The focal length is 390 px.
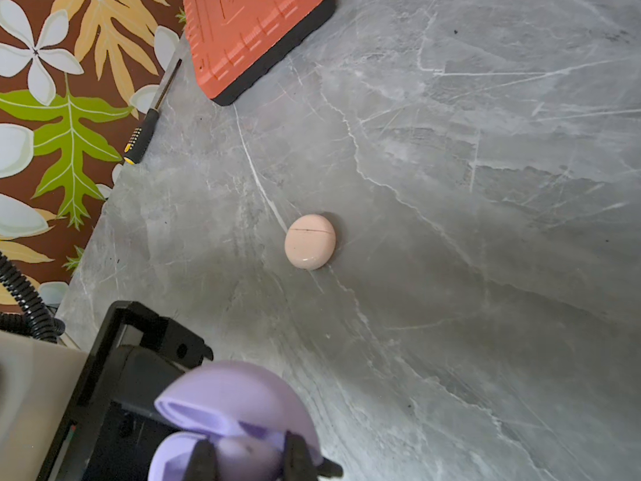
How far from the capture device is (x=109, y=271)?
54.2 centimetres

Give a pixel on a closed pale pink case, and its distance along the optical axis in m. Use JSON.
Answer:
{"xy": [310, 243], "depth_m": 0.360}

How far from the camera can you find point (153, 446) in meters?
0.146

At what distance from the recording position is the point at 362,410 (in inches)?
12.20

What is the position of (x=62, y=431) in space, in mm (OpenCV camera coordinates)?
(-97, 68, 131)

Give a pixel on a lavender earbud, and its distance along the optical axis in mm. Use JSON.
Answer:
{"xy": [246, 465], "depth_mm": 86}

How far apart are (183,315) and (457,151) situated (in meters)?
0.316

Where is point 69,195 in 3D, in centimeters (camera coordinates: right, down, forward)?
(-44.8, -7.5, 62.3)

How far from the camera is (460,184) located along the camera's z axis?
1.106ft

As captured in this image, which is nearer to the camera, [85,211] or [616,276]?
[616,276]

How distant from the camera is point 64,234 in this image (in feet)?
2.063

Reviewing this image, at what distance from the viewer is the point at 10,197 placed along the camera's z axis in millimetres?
545

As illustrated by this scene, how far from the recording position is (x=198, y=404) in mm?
100

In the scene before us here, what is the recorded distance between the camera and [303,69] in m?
0.475

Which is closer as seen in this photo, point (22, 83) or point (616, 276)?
point (616, 276)

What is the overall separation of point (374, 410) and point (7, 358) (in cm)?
26.4

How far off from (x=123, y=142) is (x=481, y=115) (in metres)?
0.611

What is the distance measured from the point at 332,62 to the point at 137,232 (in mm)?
342

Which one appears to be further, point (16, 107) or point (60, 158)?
point (60, 158)
